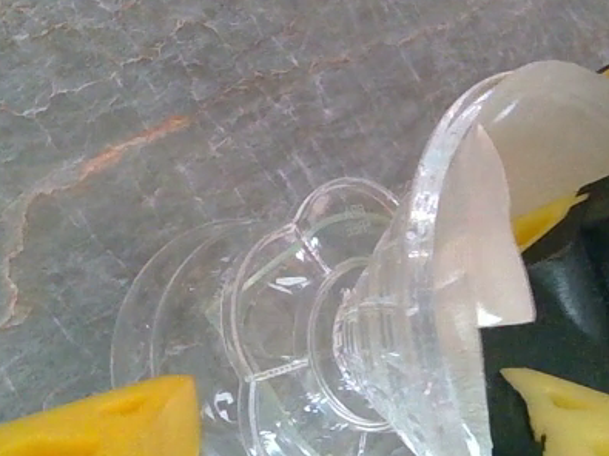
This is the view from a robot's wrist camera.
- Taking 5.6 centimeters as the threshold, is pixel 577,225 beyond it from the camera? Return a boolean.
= true
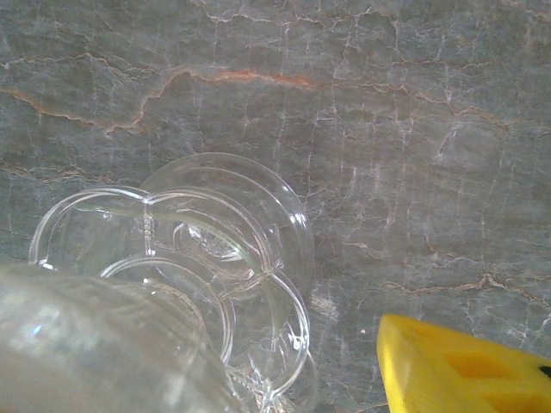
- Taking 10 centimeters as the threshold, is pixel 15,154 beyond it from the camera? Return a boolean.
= true
